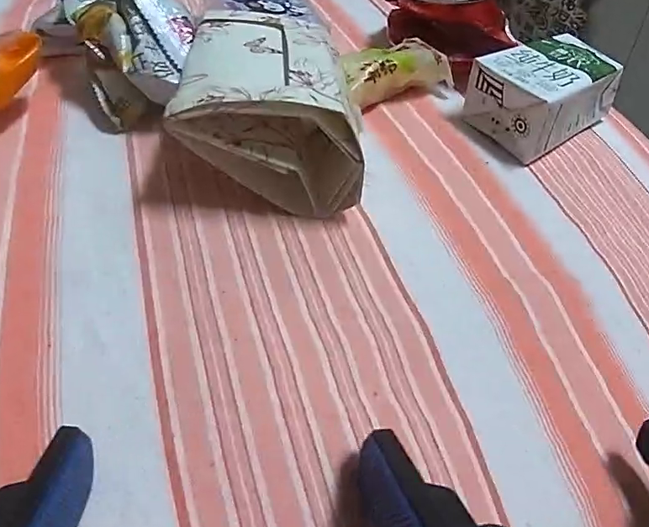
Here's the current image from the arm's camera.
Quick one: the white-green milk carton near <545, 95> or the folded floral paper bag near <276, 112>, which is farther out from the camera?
the white-green milk carton
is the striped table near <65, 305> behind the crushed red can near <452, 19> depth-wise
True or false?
false
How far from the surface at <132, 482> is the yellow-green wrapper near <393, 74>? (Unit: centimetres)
21.9 cm
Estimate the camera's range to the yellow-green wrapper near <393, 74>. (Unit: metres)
0.248 m
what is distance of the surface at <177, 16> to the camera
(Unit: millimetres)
204 mm
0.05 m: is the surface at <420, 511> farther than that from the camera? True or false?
true
